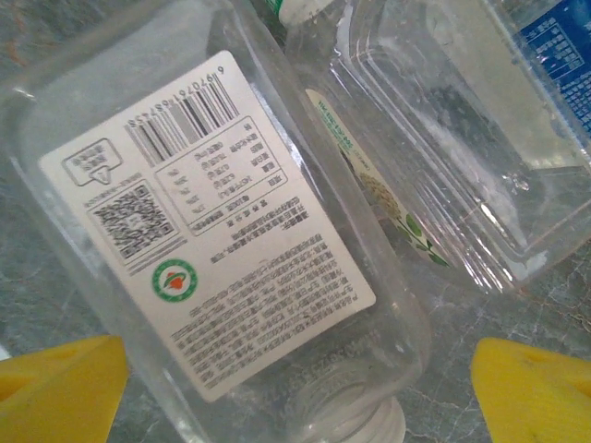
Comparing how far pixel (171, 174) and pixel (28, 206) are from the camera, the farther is pixel (28, 206).
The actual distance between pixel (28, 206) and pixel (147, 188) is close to 3.2 inches.
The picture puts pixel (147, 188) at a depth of 3.9 inches.
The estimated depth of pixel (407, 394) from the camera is 6.6 inches.
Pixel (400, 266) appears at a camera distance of 6.3 inches.
